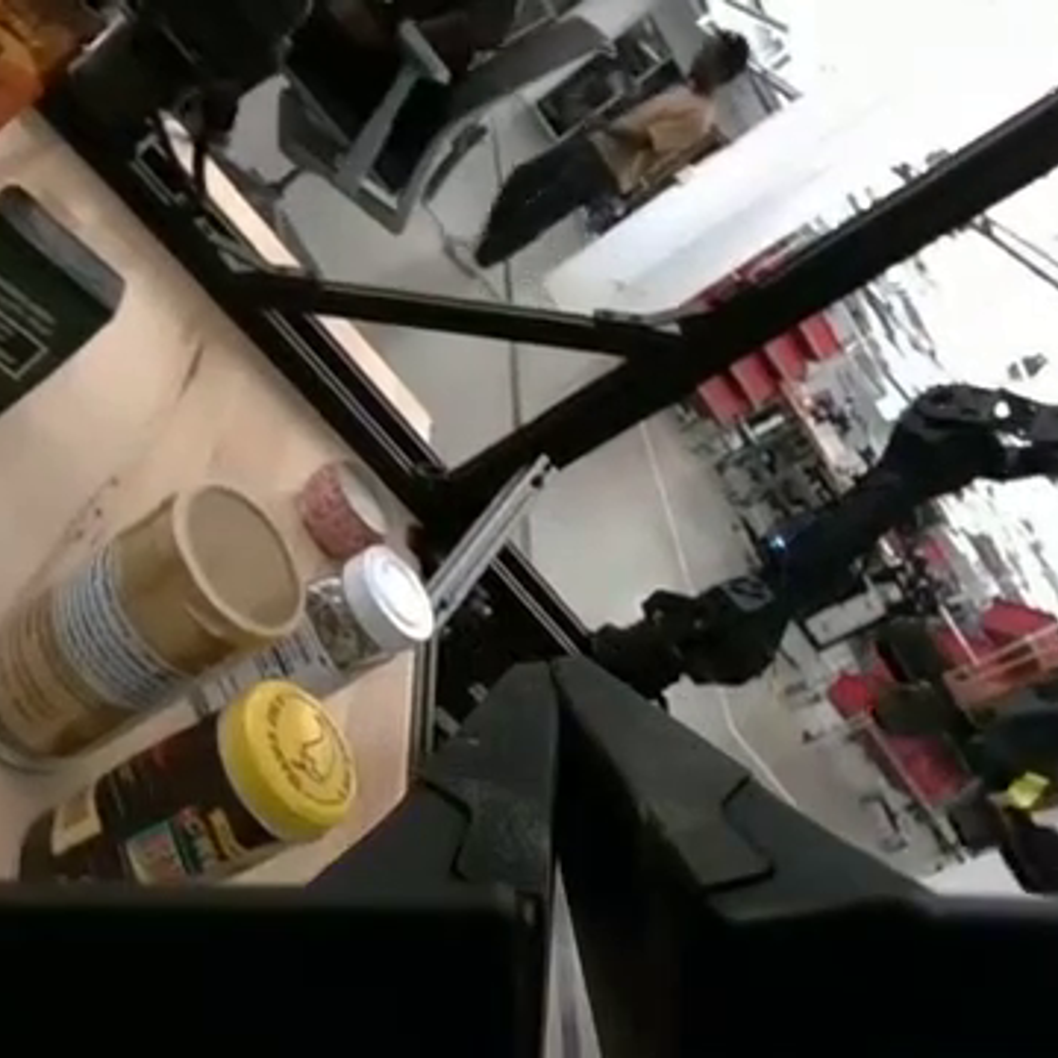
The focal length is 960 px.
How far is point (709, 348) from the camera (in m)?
0.648
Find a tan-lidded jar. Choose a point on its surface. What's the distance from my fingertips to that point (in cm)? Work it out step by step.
Where the fingertips would meet: pixel (538, 703), depth ≈ 11.0 cm
Tan-lidded jar: pixel (180, 601), depth ≈ 28.5 cm
Ahead = object depth - fingertip depth = 28.5 - 11.0 = 17.5 cm
Right of the fingertips ≈ -9.0 cm
Down from the fingertips ≈ 0.0 cm
Straight-line distance = √(ahead² + right² + down²) = √(17.5² + (-9.0)² + 0.0²) = 19.7 cm
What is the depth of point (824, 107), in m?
3.490
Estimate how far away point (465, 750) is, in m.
0.080
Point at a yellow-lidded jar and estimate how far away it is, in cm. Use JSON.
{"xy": [239, 789], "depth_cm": 27.0}
